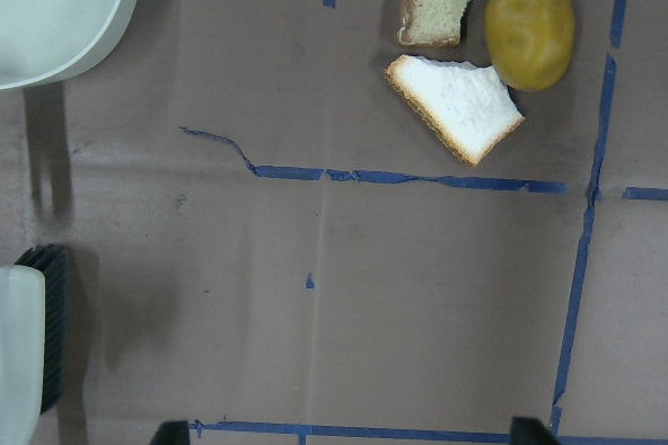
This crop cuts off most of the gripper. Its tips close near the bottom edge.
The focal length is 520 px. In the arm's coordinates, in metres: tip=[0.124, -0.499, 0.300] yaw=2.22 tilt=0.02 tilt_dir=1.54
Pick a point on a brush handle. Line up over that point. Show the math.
Brush handle: pixel (19, 285)
Where the gripper would land: (318, 265)
Gap right in the picture: about -0.233 m
Gap up in the picture: about -0.001 m
Picture right, in the arm's axes = (cos(yaw), sin(yaw)) = (cos(2.22), sin(2.22)) = (-0.605, 0.797)
Picture up, in the arm's axes = (-sin(yaw), cos(yaw)) = (-0.797, -0.605)
Move = gap right * picture right + gap up * picture up = -0.233 * (-0.605, 0.797) + (-0.001) * (-0.797, -0.605) = (0.142, -0.185) m
Goal = tip + move = (0.124, -0.499) + (0.142, -0.185) = (0.266, -0.684) m
Distance to move = sqrt(0.142^2 + (-0.185)^2) = 0.233 m
Lined up to begin with (within 0.02 m)? 0.233 >= 0.02, so no
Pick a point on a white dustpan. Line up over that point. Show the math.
White dustpan: pixel (22, 29)
Where the gripper would land: (318, 265)
Gap right in the picture: about -0.237 m
Gap up in the picture: about 0.202 m
Picture right, in the arm's axes = (cos(yaw), sin(yaw)) = (cos(2.22), sin(2.22)) = (-0.605, 0.797)
Picture up, in the arm's axes = (-sin(yaw), cos(yaw)) = (-0.797, -0.605)
Move = gap right * picture right + gap up * picture up = -0.237 * (-0.605, 0.797) + 0.202 * (-0.797, -0.605) = (-0.018, -0.311) m
Goal = tip + move = (0.124, -0.499) + (-0.018, -0.311) = (0.106, -0.810) m
Distance to move = sqrt((-0.018)^2 + (-0.311)^2) = 0.312 m
Lined up to begin with (within 0.02 m)? 0.312 >= 0.02, so no
